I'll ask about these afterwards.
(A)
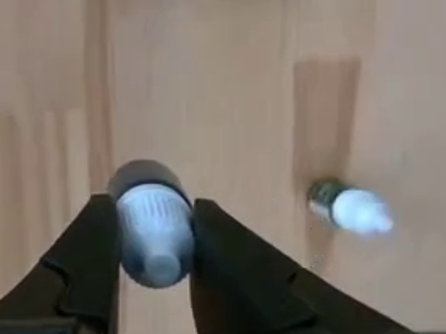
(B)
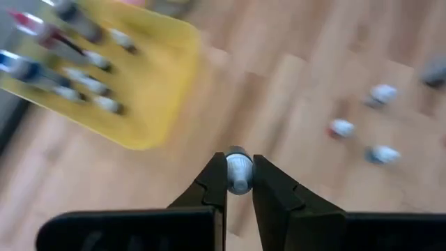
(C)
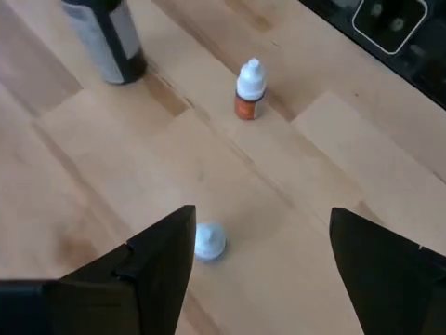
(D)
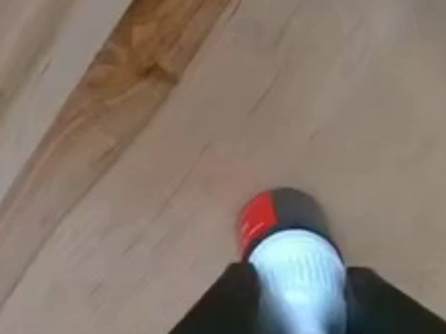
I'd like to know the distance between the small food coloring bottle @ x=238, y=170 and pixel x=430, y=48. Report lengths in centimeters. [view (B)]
40.1
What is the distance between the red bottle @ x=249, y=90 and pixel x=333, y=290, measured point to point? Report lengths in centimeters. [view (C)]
12.4
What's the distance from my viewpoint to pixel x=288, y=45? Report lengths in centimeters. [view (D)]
12.8
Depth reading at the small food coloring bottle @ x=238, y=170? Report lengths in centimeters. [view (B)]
9.5
